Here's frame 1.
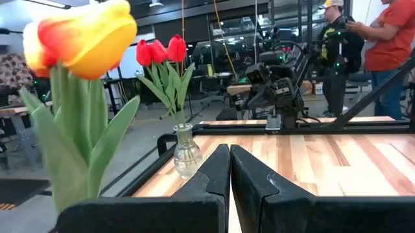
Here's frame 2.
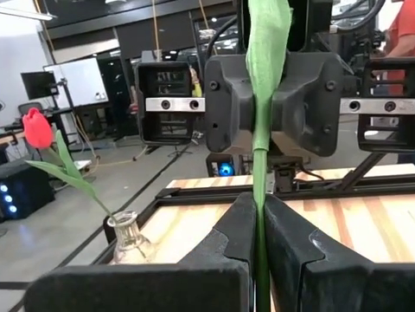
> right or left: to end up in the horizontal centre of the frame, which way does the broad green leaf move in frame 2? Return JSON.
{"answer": "right"}
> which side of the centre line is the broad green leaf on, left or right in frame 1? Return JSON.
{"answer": "left"}
